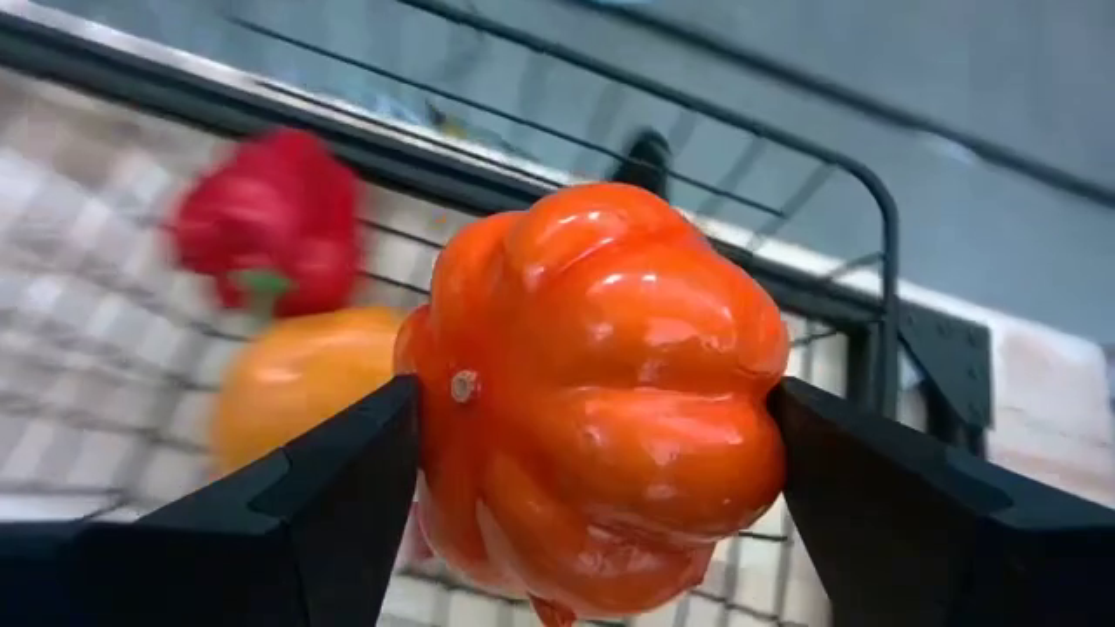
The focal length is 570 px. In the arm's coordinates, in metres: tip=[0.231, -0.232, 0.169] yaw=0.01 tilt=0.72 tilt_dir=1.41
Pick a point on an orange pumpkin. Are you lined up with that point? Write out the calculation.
Orange pumpkin: at (591, 392)
Where the gripper would land if lowered vertically: (611, 406)
Offset right in the image ≈ -0.009 m
Offset up in the image ≈ -0.002 m
Image right, in the arm's axes = (cos(yaw), sin(yaw)) = (cos(0.01), sin(0.01)) = (1.000, 0.010)
Image up, in the arm's axes = (-sin(yaw), cos(yaw)) = (-0.010, 1.000)
Move = offset right × image right + offset up × image up = -0.009 × (1.000, 0.010) + (-0.002) × (-0.010, 1.000) = (-0.009, -0.002) m
Goal = tip + move = (0.231, -0.232) + (-0.009, -0.002) = (0.222, -0.234) m
Length of the move = √((-0.009)² + (-0.002)²) = 0.009 m
Lined up (within 0.02 m)? 0.009 < 0.02, so yes
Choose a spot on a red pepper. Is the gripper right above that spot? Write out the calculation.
Red pepper: at (263, 218)
Where the gripper would land if lowered vertically: (611, 406)
Offset right in the image ≈ -0.105 m
Offset up in the image ≈ 0.082 m
Image right, in the arm's axes = (cos(yaw), sin(yaw)) = (cos(0.01), sin(0.01)) = (1.000, 0.010)
Image up, in the arm's axes = (-sin(yaw), cos(yaw)) = (-0.010, 1.000)
Move = offset right × image right + offset up × image up = -0.105 × (1.000, 0.010) + 0.082 × (-0.010, 1.000) = (-0.106, 0.081) m
Goal = tip + move = (0.231, -0.232) + (-0.106, 0.081) = (0.125, -0.151) m
Length of the move = √((-0.106)² + 0.081²) = 0.133 m
Lined up (within 0.02 m)? 0.133 ≥ 0.02, so no
